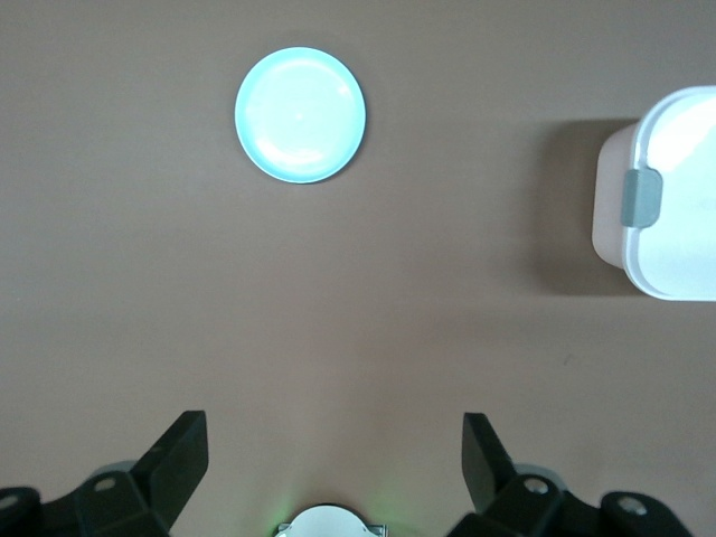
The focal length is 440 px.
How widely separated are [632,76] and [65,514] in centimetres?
75.6

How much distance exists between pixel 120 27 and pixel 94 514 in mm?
723

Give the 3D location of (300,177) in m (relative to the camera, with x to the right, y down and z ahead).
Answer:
(-0.089, -0.140, 0.633)

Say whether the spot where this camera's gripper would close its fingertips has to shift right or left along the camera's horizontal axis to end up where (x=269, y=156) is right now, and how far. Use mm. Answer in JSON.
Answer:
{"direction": "left", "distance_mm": 125}

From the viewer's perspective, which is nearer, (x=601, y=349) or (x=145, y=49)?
(x=145, y=49)

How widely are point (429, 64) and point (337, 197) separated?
0.229 m

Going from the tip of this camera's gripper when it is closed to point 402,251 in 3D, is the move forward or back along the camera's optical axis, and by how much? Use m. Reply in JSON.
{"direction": "forward", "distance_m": 0.496}

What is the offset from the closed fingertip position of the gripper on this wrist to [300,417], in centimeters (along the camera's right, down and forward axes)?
(-9.0, 17.6, 55.0)

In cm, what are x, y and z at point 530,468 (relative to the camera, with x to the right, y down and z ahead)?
(28.2, 32.5, 71.7)

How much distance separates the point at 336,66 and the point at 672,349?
668 millimetres

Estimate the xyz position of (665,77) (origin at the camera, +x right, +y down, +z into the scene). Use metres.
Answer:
(0.427, -0.275, 0.605)

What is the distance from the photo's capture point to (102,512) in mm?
93

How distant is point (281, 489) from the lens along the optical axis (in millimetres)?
739

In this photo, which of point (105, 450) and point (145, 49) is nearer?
point (145, 49)

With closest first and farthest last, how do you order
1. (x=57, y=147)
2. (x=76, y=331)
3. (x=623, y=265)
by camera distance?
1. (x=623, y=265)
2. (x=57, y=147)
3. (x=76, y=331)

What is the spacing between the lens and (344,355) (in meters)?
0.692

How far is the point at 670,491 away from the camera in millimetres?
716

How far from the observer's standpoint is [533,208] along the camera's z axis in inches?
25.32

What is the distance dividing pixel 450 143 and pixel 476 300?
23.9 centimetres

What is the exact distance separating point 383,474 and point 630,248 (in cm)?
51.4

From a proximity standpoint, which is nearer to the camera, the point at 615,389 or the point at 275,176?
the point at 275,176

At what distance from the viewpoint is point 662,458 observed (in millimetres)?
706

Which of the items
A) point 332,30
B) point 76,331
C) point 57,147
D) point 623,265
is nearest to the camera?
point 623,265

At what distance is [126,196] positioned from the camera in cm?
65.9

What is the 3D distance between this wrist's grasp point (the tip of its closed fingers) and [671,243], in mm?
502

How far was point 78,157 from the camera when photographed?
651 millimetres

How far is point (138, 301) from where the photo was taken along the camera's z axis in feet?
2.257
